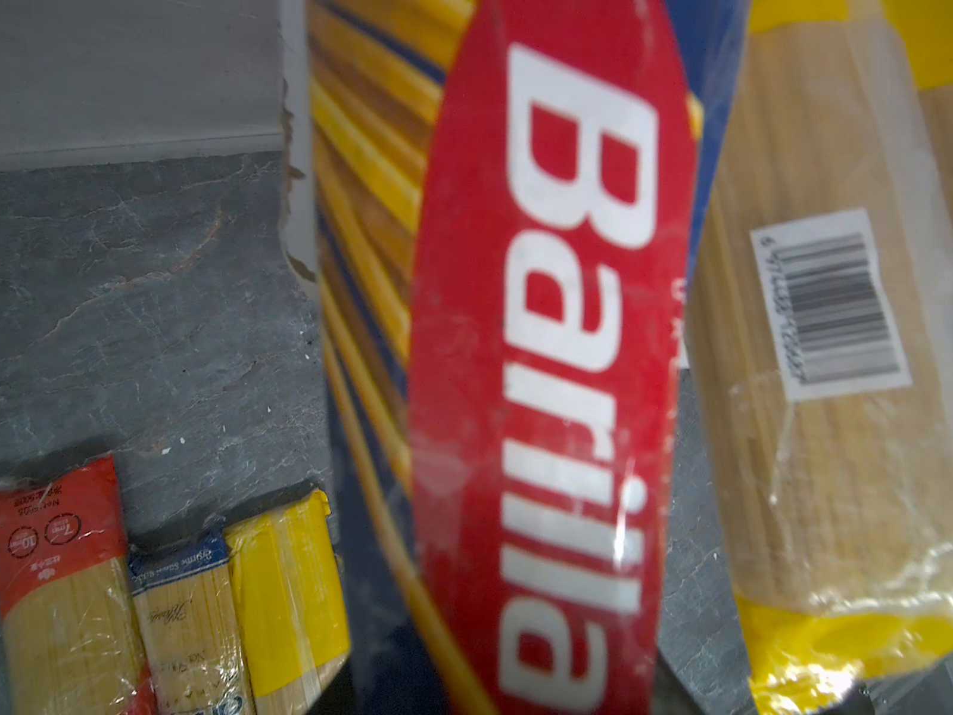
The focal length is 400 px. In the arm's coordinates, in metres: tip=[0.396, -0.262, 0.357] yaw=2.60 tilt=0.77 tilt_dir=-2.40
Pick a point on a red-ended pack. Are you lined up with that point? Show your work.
Red-ended pack: pixel (74, 651)
Where the gripper would land if lowered vertically: (413, 482)
Offset right in the picture ≈ -0.240 m
Offset up in the picture ≈ -0.104 m
Picture right, in the arm's axes = (cos(yaw), sin(yaw)) = (cos(2.60), sin(2.60)) = (-0.857, 0.516)
Picture up, in the arm's axes = (-sin(yaw), cos(yaw)) = (-0.516, -0.857)
Move = offset right × picture right + offset up × picture up = -0.240 × (-0.857, 0.516) + (-0.104) × (-0.516, -0.857) = (0.259, -0.035) m
Target = tip + move = (0.396, -0.262) + (0.259, -0.035) = (0.655, -0.297) m
Length of the move = √(0.259² + (-0.035)²) = 0.261 m
Lined up (within 0.02 m)? 0.261 ≥ 0.02, so no
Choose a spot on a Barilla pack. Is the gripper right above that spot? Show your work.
Barilla pack: pixel (483, 534)
Where the gripper would land if lowered vertically: (413, 482)
Offset right in the picture ≈ -0.016 m, ignoring height (the point only appears right of the landing spot because of the viewpoint)
Offset up in the picture ≈ 0.016 m, ignoring height (the point only appears below the landing spot because of the viewpoint)
Picture right, in the arm's axes = (cos(yaw), sin(yaw)) = (cos(2.60), sin(2.60)) = (-0.857, 0.516)
Picture up, in the arm's axes = (-sin(yaw), cos(yaw)) = (-0.516, -0.857)
Move = offset right × picture right + offset up × picture up = -0.016 × (-0.857, 0.516) + 0.016 × (-0.516, -0.857) = (0.005, -0.022) m
Target = tip + move = (0.396, -0.262) + (0.005, -0.022) = (0.401, -0.284) m
Length of the move = √(0.005² + (-0.022)²) = 0.023 m
Lined up (within 0.02 m)? 0.023 ≥ 0.02, so no
